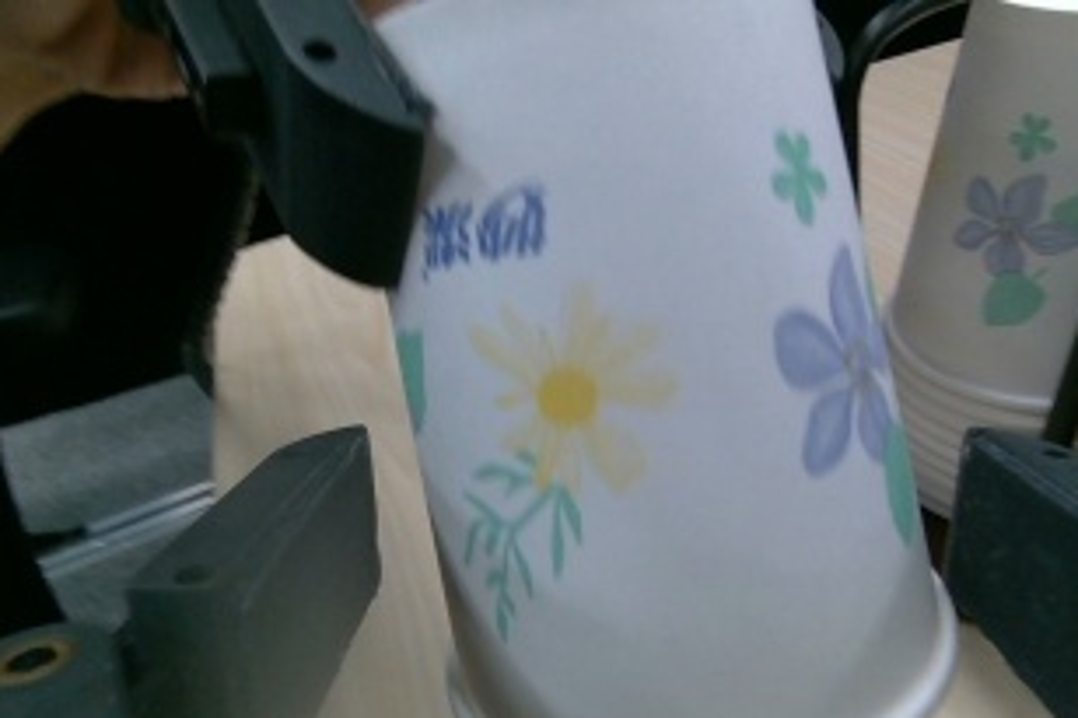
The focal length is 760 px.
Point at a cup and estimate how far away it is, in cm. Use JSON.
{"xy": [705, 618], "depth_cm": 7.7}
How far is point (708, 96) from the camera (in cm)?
7.2
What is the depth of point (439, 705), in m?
0.197
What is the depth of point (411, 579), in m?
0.231
